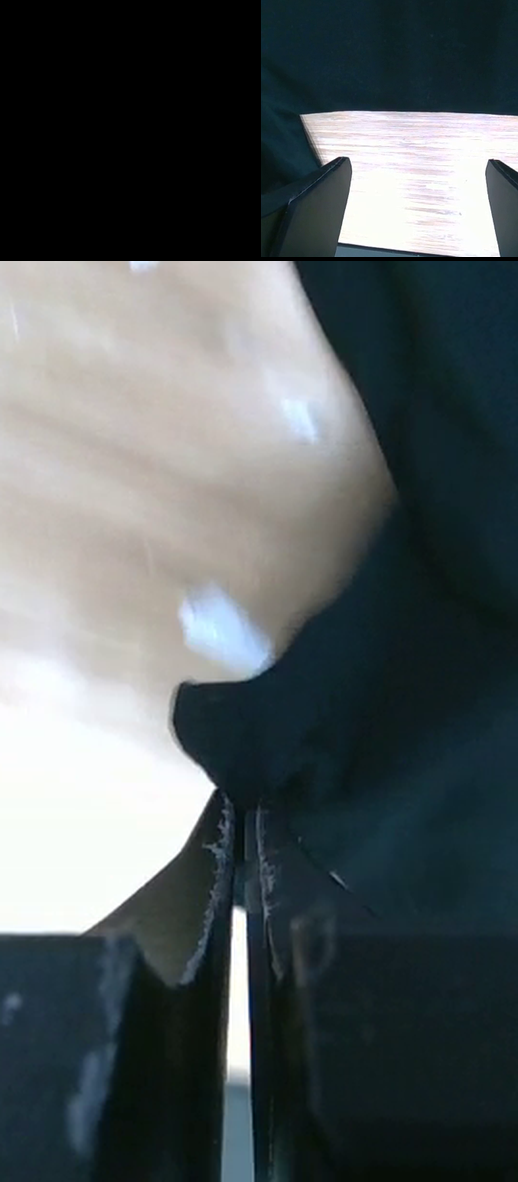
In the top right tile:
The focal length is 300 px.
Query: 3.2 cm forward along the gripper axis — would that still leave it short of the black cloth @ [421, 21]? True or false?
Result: True.
